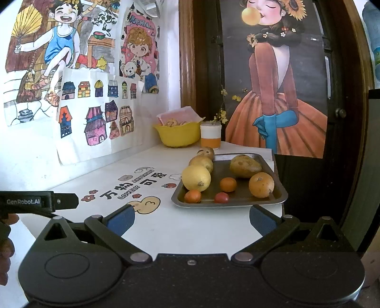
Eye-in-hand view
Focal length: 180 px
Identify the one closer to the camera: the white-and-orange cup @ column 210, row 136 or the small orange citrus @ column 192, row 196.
The small orange citrus
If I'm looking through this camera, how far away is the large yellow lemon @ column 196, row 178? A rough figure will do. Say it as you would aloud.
Three hundred twenty-eight millimetres
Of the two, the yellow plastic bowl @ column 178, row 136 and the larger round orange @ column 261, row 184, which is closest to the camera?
The larger round orange
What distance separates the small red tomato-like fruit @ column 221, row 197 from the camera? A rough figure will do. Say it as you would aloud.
Two hundred eighty-four millimetres
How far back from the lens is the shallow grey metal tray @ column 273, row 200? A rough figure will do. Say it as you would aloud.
Two hundred sixty-four millimetres
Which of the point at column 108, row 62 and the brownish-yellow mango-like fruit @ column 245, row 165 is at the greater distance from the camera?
The point at column 108, row 62
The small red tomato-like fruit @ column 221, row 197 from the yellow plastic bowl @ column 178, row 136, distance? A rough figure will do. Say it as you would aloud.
Four hundred thirty millimetres
